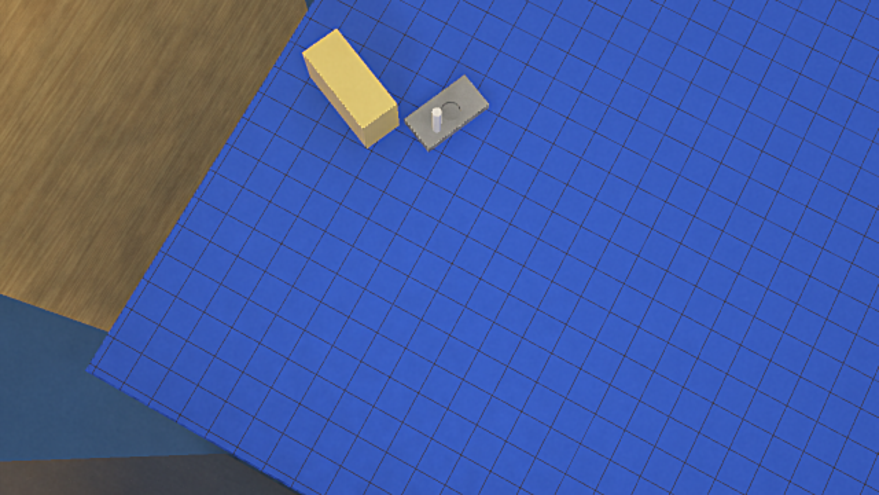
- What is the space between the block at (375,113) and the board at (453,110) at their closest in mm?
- approximately 6 mm
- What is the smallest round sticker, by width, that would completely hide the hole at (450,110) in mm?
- approximately 21 mm
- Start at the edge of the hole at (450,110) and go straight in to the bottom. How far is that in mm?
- approximately 5 mm
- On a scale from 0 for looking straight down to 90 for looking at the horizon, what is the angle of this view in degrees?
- approximately 12°
